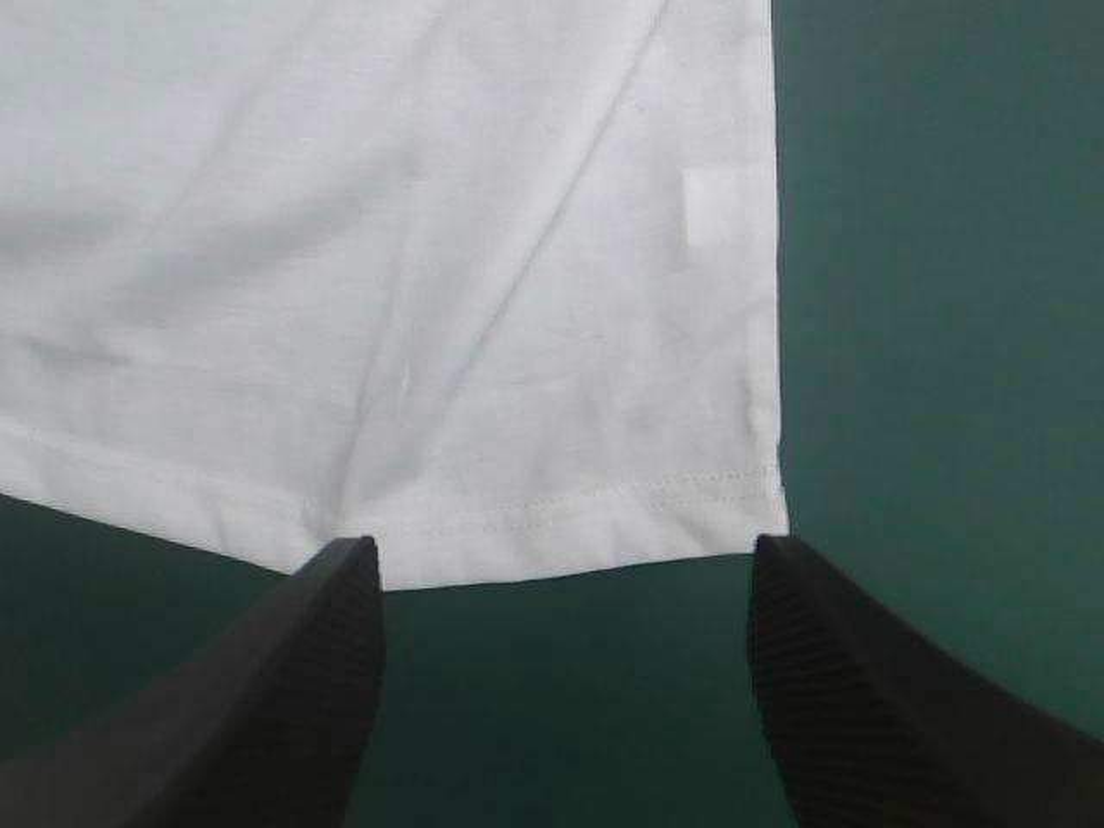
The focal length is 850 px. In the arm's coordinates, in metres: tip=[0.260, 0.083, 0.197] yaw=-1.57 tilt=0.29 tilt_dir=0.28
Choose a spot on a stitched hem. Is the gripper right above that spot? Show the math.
Stitched hem: at (570, 501)
Where the gripper would land: (587, 457)
Offset right in the image ≈ -0.005 m
Offset up in the image ≈ -0.013 m
Image right, in the arm's axes = (cos(yaw), sin(yaw)) = (cos(-1.57), sin(-1.57)) = (0.001, -1.000)
Image up, in the arm's axes = (-sin(yaw), cos(yaw)) = (1.000, 0.001)
Move = offset right × image right + offset up × image up = -0.005 × (0.001, -1.000) + (-0.013) × (1.000, 0.001) = (-0.013, 0.005) m
Target = tip + move = (0.260, 0.083) + (-0.013, 0.005) = (0.247, 0.088) m
Distance to move = √((-0.013)² + 0.005²) = 0.014 m
Lined up (within 0.02 m)? 0.014 < 0.02, so yes
